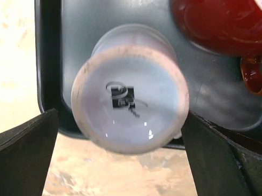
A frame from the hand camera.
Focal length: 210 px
Query: State the lateral offset of the black plastic tray at (106, 0) with respect to the gripper tips. In centimetres, please.
Result: Roughly 1.2 cm left.
Query: Is the target, the red glazed mug at (218, 6), left or right of where the fingers are?
Result: For the red glazed mug at (218, 6), it's right.
Query: Determine whether the white ceramic mug at (130, 98) is within 2 cm of the end-effector fingertips. Reply YES or NO.
Result: NO.
Query: What depth does the camera see the red glazed mug at (218, 6) at, in centimetres?
Result: Close to 13.3 cm.
